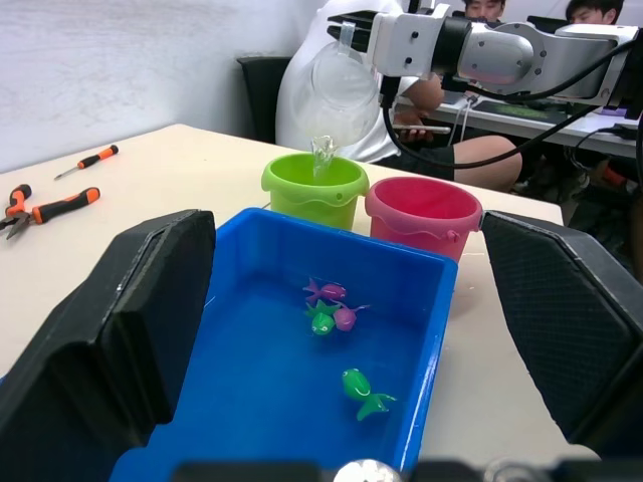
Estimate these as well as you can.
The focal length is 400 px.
From the camera, how far is point [78, 109]? Roughly is fine.
Approx. 70 centimetres.
Report the depth value at point [145, 261]. Roughly is fine.
Approx. 7 centimetres.
What depth would a depth sensor at the camera report for point [40, 218]? Roughly is fine.
Approx. 47 centimetres.
I want to know how far point [119, 455] is from the camera. Roughly is fine.
Approx. 7 centimetres.
Compute the depth of point [370, 121] in camera coordinates. Roughly is fine.
Approx. 91 centimetres.
Is point [70, 152] less than 40 centimetres from the camera? (yes/no)
No.
